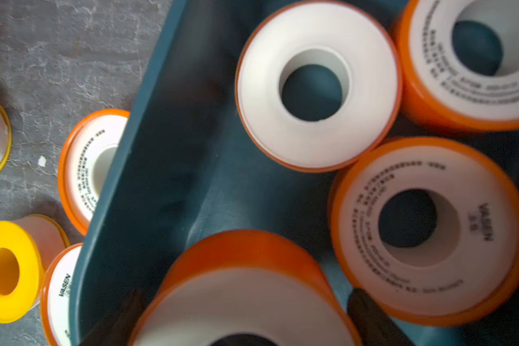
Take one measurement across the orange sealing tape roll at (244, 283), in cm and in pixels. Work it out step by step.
Physical size ≈ 5.6 cm
Edges: (142, 314), (345, 314)
Size in pixels = 345 - 142 = 203 px
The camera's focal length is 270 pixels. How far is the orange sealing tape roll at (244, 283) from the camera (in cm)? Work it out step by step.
Depth = focal length * physical size / size in pixels = 270 * 5.6 / 203 = 7.4 cm
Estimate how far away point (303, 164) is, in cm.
11.9
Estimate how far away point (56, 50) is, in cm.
18.9
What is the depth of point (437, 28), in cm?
11.0
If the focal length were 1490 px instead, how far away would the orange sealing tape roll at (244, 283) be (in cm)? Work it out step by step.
Depth = focal length * physical size / size in pixels = 1490 * 5.6 / 203 = 41.1 cm
